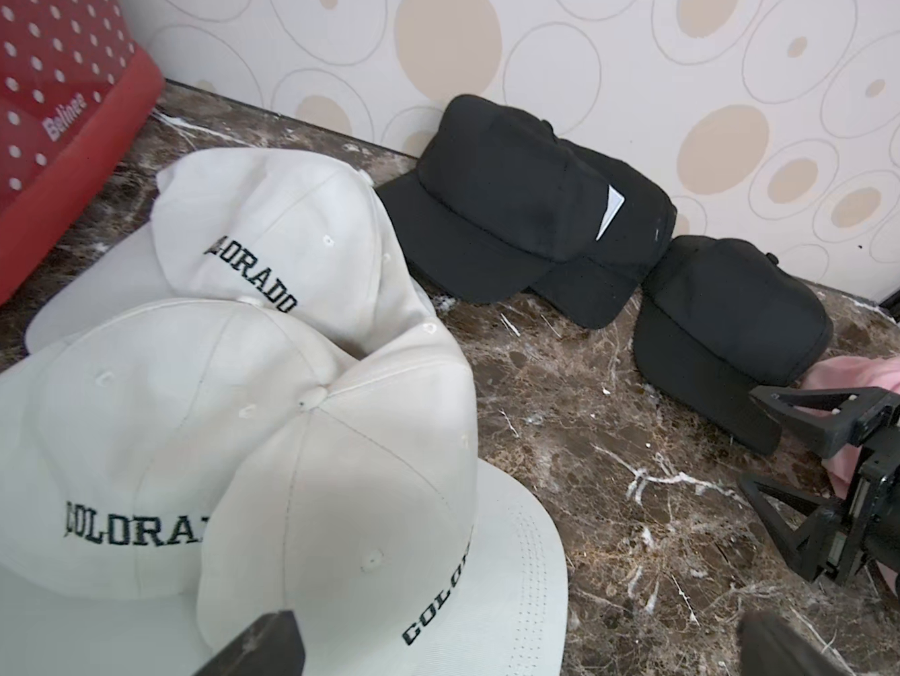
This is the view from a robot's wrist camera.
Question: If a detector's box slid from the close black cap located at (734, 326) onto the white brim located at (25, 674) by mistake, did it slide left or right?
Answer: Left.

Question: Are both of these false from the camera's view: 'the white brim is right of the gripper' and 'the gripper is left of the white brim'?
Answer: Yes.

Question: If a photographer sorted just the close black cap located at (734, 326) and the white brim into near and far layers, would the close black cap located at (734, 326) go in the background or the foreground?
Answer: The background.

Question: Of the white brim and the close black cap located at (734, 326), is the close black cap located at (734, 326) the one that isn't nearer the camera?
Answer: Yes.

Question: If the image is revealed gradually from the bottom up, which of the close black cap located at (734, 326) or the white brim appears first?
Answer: The white brim.

